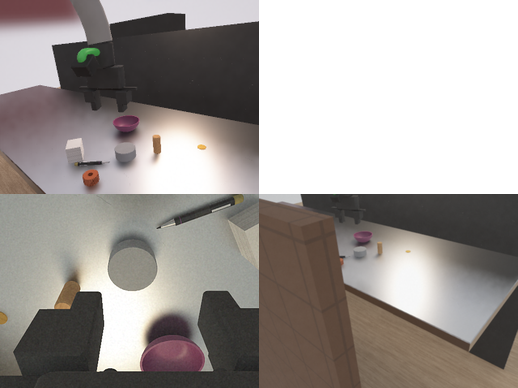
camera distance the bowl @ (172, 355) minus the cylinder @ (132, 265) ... 99mm
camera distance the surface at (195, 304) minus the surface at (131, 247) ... 66mm
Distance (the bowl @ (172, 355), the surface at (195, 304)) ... 92mm
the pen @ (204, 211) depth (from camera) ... 219mm
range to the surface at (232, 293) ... 279mm
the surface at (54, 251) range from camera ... 249mm
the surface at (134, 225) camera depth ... 234mm
